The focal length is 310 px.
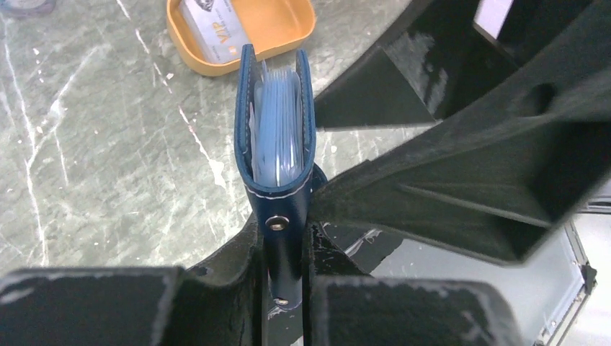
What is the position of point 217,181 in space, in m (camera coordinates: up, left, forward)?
(-0.008, 0.110, 0.393)

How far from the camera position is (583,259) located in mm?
790

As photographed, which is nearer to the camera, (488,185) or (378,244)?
(488,185)

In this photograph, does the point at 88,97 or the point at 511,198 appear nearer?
the point at 511,198

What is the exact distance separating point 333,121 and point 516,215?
8.9cm

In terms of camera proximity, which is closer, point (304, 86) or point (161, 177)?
point (304, 86)

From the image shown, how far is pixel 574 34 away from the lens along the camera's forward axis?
0.235 ft

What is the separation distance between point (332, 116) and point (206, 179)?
0.890 ft

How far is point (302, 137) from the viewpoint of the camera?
3.84 inches

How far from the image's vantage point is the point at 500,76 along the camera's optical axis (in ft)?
0.42

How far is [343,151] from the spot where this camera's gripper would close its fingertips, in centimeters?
34.3

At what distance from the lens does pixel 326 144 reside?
46.9 centimetres

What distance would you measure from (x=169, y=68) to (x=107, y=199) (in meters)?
0.17

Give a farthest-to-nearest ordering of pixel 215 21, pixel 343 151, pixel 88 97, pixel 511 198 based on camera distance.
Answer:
pixel 343 151 > pixel 215 21 > pixel 88 97 > pixel 511 198

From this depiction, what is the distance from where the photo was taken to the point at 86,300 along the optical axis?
1.25 inches

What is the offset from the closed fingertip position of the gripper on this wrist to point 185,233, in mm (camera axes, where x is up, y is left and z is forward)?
(-52, 137, 223)

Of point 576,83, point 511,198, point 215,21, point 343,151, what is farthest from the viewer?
point 343,151

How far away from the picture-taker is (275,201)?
8.6 centimetres

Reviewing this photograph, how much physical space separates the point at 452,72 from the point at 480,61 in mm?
12

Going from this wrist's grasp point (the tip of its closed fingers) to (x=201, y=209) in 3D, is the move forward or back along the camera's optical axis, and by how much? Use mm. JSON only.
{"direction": "forward", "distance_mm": 233}

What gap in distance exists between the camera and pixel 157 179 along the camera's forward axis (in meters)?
0.36

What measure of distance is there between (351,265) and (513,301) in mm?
754

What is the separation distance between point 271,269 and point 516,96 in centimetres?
7.6

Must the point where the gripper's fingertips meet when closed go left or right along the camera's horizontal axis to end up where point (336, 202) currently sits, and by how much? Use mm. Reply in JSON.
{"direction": "right", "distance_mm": 17}

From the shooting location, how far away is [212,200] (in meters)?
0.39

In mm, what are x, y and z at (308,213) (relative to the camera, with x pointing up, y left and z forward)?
(-14, -1, 114)

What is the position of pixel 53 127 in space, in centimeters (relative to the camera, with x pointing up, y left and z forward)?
(4.9, 26.4, 32.3)
